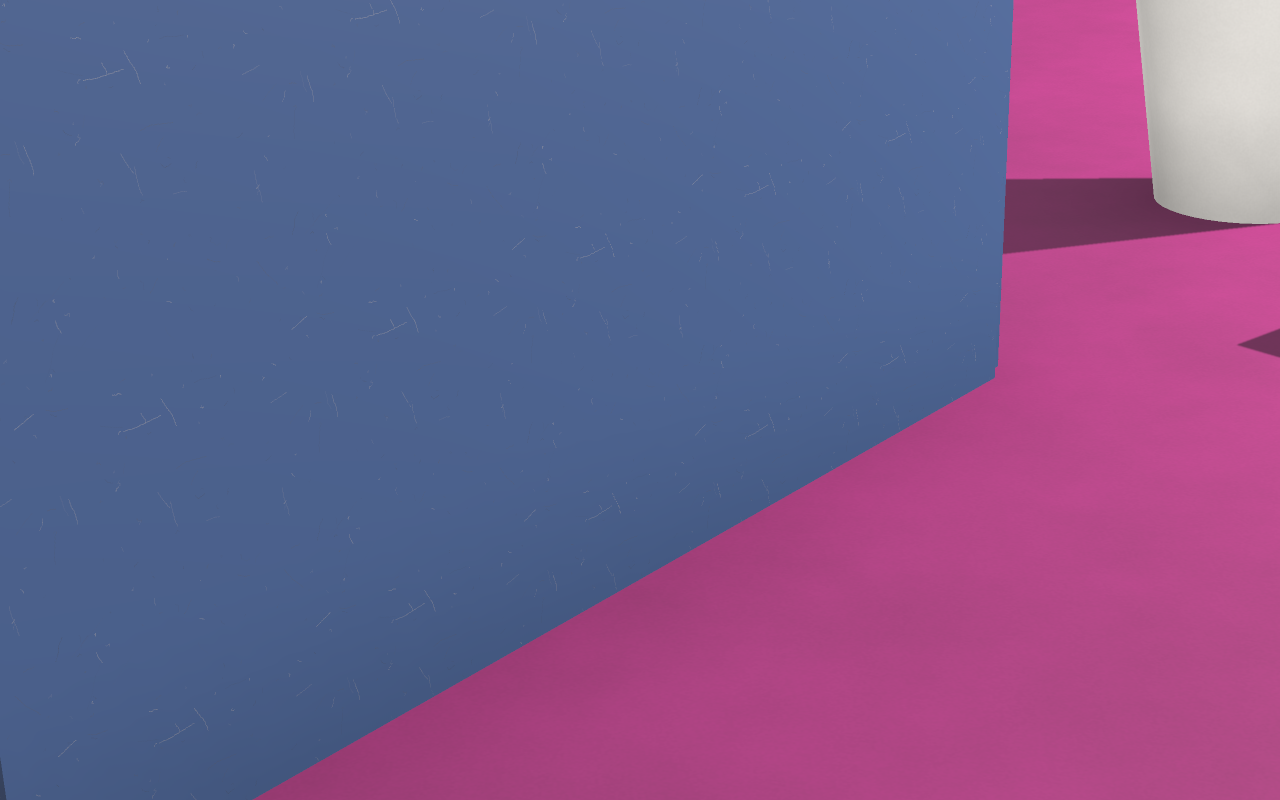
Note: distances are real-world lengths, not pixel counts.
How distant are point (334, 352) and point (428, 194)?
1.23 inches

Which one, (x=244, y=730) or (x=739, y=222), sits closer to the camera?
(x=244, y=730)

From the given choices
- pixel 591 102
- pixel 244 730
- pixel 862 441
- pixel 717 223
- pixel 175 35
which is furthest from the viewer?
pixel 862 441

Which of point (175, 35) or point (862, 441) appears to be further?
point (862, 441)

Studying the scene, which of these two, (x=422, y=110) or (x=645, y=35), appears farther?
(x=645, y=35)

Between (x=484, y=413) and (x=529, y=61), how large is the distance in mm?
62

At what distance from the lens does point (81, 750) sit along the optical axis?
1.041 feet

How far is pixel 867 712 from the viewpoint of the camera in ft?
1.218

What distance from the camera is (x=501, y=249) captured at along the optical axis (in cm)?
36.8

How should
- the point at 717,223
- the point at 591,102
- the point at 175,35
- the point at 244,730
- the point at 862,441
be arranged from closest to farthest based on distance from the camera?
the point at 175,35 → the point at 244,730 → the point at 591,102 → the point at 717,223 → the point at 862,441

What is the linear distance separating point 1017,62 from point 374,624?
1.852 feet

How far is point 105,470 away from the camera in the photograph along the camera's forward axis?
0.310 metres

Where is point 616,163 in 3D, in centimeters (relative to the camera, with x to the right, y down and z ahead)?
(-0.4, -4.3, 38.9)

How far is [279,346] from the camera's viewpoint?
0.332 metres

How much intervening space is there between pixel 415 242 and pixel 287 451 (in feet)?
0.135

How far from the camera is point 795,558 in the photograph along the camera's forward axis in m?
0.430

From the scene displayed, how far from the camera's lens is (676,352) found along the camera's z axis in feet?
1.365

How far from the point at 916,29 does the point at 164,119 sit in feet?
0.676

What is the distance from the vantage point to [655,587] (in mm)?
419

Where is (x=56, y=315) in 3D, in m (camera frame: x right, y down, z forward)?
(-0.081, -0.012, 0.297)

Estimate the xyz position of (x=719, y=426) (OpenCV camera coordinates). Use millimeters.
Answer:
(16, 5, 433)

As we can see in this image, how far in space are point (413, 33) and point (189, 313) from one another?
6.0cm

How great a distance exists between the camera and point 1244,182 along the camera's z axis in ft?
2.091
